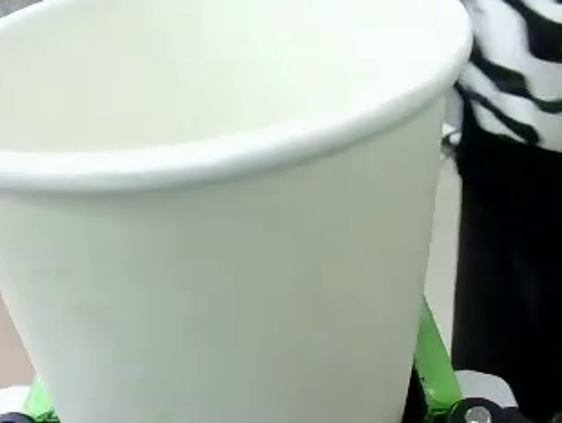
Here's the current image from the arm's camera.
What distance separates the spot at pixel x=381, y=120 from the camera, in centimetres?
About 6.7 centimetres.

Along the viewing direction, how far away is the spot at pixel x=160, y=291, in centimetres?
Roughly 7.1 centimetres.

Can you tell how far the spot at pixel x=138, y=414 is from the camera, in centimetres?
Maybe 8.5 centimetres.

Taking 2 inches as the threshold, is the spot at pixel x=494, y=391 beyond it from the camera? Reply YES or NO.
YES

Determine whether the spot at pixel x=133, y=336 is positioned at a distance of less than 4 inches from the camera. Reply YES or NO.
YES

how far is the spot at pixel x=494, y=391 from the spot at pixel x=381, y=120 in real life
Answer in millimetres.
70 millimetres or so.

